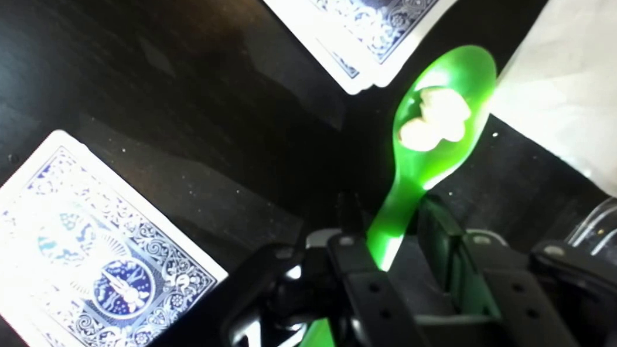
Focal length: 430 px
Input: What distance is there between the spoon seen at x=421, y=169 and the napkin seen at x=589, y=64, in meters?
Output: 0.08 m.
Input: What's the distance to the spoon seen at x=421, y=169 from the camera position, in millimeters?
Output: 158 mm.
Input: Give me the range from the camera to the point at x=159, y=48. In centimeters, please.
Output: 16 cm.
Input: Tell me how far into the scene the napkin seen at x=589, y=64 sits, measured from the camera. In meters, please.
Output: 0.17 m.
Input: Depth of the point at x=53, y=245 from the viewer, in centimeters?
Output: 17 cm.
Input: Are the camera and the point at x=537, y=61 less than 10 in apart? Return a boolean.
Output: True
